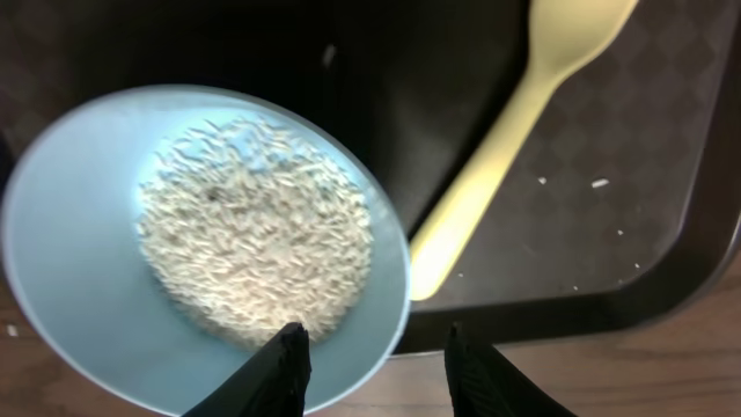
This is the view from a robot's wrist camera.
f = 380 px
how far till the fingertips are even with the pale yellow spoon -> 0.064 m
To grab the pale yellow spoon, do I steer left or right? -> Right
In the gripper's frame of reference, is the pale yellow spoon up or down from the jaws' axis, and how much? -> Up by 0.073 m
